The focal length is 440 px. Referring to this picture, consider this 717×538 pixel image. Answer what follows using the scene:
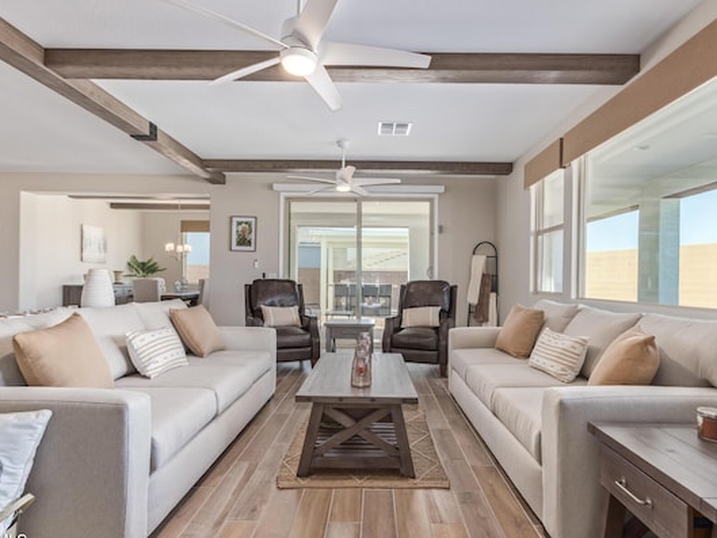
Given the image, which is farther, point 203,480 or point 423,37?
point 423,37

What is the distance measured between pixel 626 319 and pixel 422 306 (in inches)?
113

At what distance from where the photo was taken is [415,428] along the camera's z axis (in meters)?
3.10

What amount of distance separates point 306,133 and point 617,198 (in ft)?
9.79

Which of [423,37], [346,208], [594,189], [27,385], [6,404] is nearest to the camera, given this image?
[6,404]

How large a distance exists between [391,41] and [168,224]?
9.57 m

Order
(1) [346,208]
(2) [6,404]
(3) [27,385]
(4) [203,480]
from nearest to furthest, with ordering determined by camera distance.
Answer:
1. (2) [6,404]
2. (3) [27,385]
3. (4) [203,480]
4. (1) [346,208]

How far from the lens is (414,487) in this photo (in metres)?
2.25

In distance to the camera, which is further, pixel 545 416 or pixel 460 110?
pixel 460 110

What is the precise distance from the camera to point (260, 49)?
297 cm

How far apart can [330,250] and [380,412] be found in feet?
15.3

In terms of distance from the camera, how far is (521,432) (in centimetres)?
208

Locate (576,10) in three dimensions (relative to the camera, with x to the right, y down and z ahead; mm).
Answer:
(1199, -1420, 2450)

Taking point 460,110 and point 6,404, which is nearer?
point 6,404

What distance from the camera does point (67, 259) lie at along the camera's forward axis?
7949 millimetres

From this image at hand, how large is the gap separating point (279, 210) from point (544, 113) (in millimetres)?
3872

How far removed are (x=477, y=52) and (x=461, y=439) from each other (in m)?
2.56

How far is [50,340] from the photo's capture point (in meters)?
1.94

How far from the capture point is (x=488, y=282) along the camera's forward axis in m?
6.15

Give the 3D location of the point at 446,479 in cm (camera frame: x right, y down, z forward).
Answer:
(47, 111, 232)

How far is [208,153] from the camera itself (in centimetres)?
561

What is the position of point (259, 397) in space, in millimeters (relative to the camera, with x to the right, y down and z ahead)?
(-755, 985, 3388)

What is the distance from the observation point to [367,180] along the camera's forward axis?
16.4 feet
